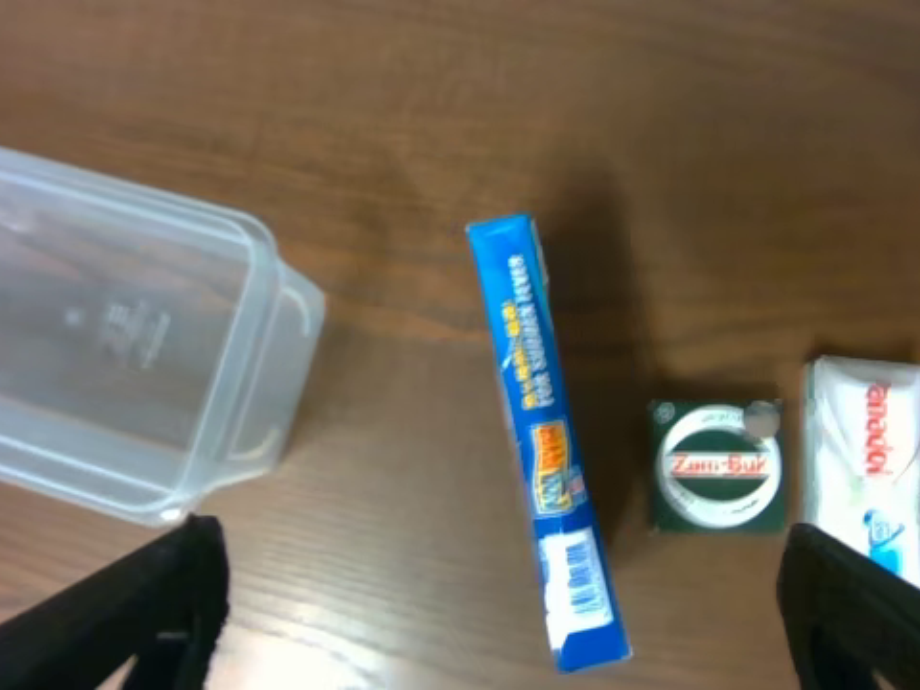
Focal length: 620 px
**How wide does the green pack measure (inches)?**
about 2.4 inches

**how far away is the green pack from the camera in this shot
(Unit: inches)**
about 11.6 inches

